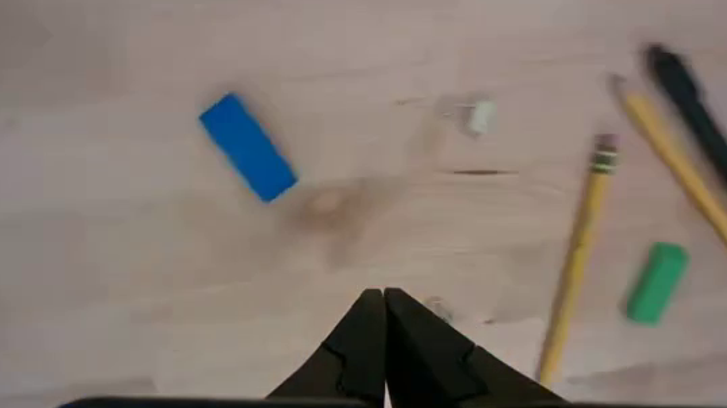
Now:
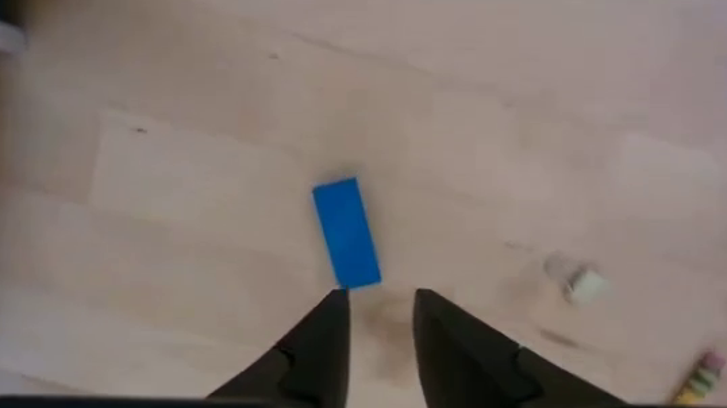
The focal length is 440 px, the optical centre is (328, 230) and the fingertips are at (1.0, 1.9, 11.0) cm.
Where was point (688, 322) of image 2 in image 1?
[576, 112]
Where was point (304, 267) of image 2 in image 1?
[224, 192]
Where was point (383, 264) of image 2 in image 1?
[292, 164]
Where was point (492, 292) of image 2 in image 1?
[401, 152]
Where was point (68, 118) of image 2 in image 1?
out of view
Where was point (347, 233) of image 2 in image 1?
[248, 146]
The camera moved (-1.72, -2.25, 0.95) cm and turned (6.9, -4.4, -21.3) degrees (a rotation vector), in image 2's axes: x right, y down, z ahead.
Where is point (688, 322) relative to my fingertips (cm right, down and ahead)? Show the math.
Same point in image 1: (576, 112)
Lens distortion: small
With the camera's turn undone = (576, 112) rotated by (-6.9, 4.4, 21.3) degrees = (636, 269)
Shift in y = 269 - 322 = -53 px
Pixels from centre = 269 - 230 = 39 px
Depth = (focal length * move down - pixels from centre * move ahead) / shift = (440 * (-2.25) - 39 * 0.95) / (-53) = (-990 - 37.05) / (-53) = -1027.05 / (-53) = 19.4 cm
Right of the camera ~ 16.1 cm
Down from the camera ~ 4.1 cm
Offset = (right, down, depth) - fingertips = (16.1, 4.1, 19.4) - (1.0, 1.9, 11.0) = (15.1, 2.2, 8.4) cm
Is that point where the fingertips would close? no
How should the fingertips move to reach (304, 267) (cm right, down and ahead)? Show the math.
Same point in image 1: (224, 192)
Lens distortion: small
With the camera's turn undone = (224, 192) rotated by (-6.9, 4.4, 21.3) degrees = (270, 216)
Shift in y = 216 - 267 = -51 px
Pixels from centre = 216 - 230 = -14 px
Depth = (focal length * move down - pixels from centre * move ahead) / shift = (440 * (-2.25) - (-14) * 0.95) / (-51) = (-990 - (-13.3)) / (-51) = -976.7 / (-51) = 19.2 cm
Right of the camera = (x - centre x) * depth / focal length = (304 - 328) * 19.2 / 440 = -1.0 cm
Down from the camera = (y - centre y) * depth / focal length = (267 - 230) * 19.2 / 440 = 1.6 cm
Offset = (right, down, depth) - fingertips = (-1.0, 1.6, 19.2) - (1.0, 1.9, 11.0) = (-2.0, -0.3, 8.2) cm
Is that point where the fingertips would close? no
